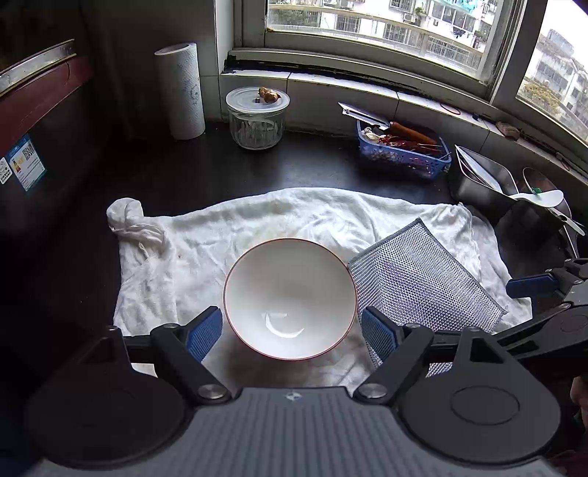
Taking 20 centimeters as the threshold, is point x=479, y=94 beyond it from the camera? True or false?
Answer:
true
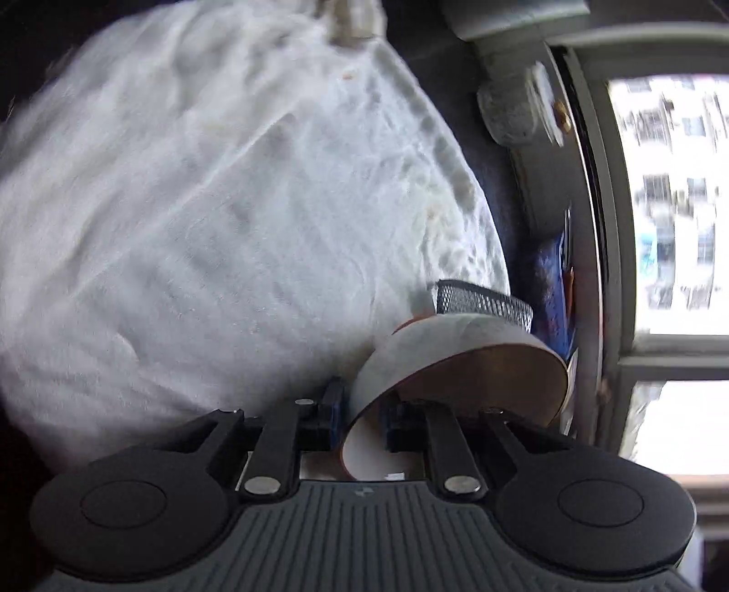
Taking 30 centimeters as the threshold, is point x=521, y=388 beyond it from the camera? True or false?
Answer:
false
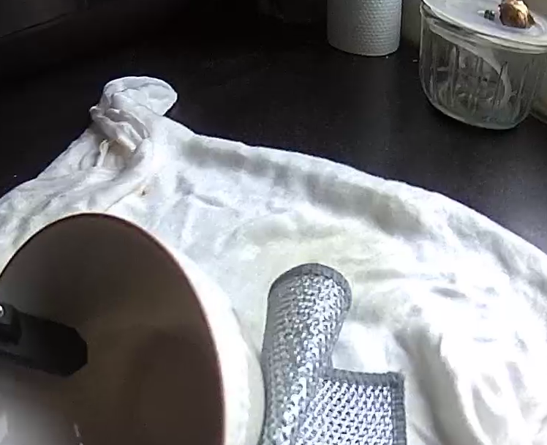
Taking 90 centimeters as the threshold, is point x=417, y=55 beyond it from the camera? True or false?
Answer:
false
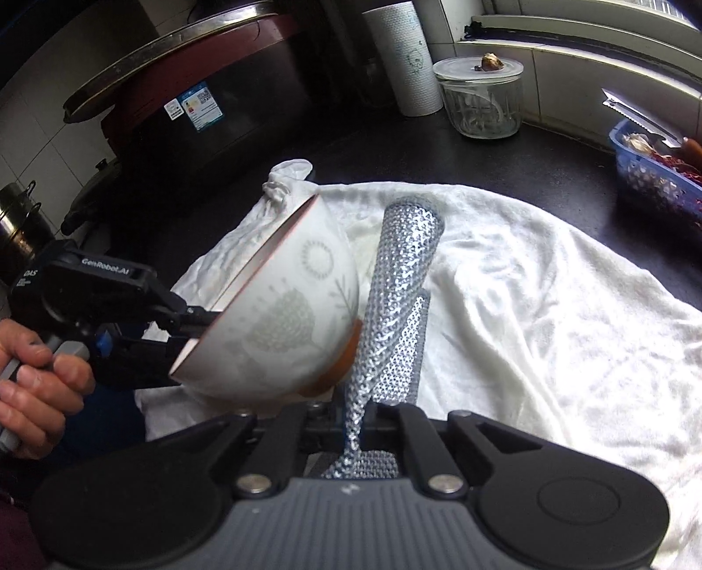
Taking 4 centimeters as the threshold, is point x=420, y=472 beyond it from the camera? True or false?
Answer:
true
